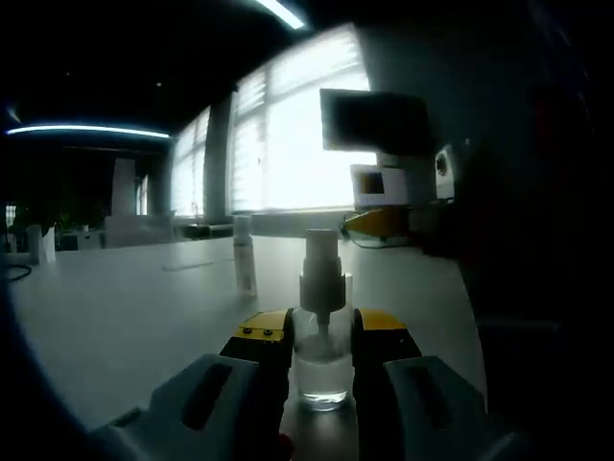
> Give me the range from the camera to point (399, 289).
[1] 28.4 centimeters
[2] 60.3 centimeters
1
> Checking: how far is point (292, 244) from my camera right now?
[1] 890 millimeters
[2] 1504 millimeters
1
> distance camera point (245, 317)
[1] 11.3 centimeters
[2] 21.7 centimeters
2
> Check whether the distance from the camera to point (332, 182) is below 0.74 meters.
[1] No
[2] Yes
1
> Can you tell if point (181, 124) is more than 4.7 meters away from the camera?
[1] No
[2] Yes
1
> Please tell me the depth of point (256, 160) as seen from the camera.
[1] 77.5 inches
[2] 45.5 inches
1
